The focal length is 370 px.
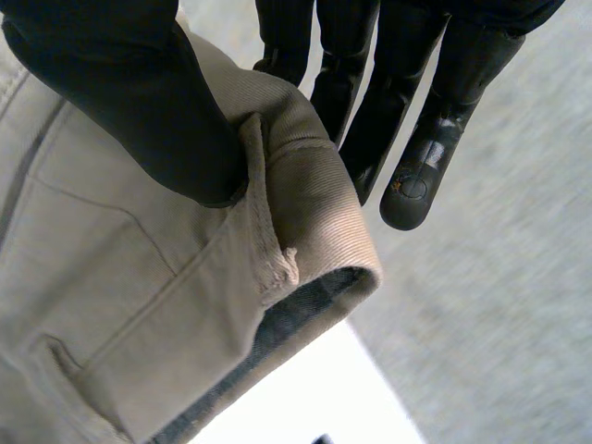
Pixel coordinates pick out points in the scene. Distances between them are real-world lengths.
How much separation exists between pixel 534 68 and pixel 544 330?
42.7 cm

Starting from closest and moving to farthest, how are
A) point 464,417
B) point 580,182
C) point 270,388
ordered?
point 270,388 → point 580,182 → point 464,417

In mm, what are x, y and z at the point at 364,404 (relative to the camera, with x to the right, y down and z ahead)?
(123, 317, 618)

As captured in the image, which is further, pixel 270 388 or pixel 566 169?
pixel 566 169

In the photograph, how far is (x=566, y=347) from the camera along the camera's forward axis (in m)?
0.589

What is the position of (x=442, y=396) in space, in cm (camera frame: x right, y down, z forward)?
(28.2, 33.4, 68.0)

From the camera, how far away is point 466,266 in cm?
64.3

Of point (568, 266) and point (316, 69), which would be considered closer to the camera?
point (568, 266)

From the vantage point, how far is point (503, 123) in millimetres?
599

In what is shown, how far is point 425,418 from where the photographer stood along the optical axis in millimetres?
699

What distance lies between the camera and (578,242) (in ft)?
1.870

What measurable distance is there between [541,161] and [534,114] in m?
0.077

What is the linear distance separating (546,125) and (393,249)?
32.0cm

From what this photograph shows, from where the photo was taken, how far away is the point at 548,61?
565mm

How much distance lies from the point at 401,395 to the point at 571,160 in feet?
1.687

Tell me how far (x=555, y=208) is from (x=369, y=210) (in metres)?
0.302

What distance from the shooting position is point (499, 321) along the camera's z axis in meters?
0.628

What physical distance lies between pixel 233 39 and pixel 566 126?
659 millimetres

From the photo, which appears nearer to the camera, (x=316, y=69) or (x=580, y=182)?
(x=580, y=182)

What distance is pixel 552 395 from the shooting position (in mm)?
603

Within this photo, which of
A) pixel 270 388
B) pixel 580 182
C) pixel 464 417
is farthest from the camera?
pixel 464 417

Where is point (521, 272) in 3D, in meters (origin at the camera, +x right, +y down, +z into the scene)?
(0.384, 0.090, 0.608)

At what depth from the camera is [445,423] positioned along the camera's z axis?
0.683 metres
